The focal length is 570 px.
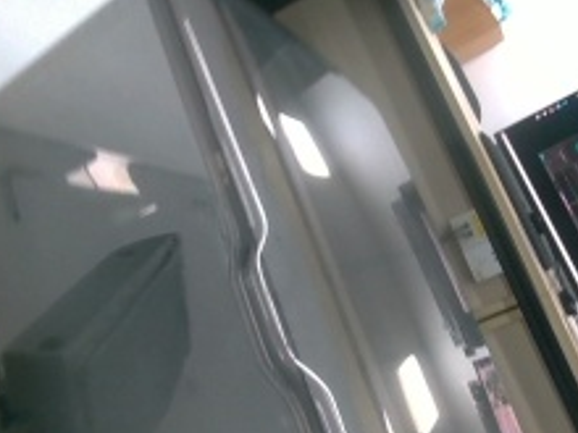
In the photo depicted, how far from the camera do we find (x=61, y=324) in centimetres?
7.2

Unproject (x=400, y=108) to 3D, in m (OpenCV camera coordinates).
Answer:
(0.299, -0.286, 1.499)

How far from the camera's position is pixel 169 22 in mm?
160

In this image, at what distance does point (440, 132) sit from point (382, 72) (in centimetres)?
23.7

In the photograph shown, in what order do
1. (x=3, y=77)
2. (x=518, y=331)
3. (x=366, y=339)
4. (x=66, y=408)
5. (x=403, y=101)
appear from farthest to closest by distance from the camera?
(x=403, y=101) > (x=518, y=331) > (x=3, y=77) > (x=366, y=339) > (x=66, y=408)

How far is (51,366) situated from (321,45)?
1635mm

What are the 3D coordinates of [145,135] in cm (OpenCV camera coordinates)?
(-3.8, -2.2, 16.1)

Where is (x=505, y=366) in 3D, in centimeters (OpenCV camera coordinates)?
(54.0, 37.3, 136.3)

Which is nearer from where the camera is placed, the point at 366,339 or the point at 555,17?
the point at 366,339

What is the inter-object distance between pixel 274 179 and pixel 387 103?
1.423 metres

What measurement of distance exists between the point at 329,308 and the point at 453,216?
133.2 cm

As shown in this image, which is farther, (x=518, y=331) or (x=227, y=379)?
(x=518, y=331)

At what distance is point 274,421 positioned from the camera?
0.116m

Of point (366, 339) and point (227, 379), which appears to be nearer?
point (227, 379)

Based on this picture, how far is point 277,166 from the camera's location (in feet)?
0.532

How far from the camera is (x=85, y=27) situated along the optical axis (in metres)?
0.181

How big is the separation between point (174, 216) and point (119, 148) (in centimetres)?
3.4

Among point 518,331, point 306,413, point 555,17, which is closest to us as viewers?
point 306,413

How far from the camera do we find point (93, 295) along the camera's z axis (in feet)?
0.260

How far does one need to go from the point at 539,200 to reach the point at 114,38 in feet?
5.521

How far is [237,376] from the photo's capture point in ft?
0.404

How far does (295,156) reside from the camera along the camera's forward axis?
17.8cm

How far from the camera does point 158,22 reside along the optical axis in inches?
6.38
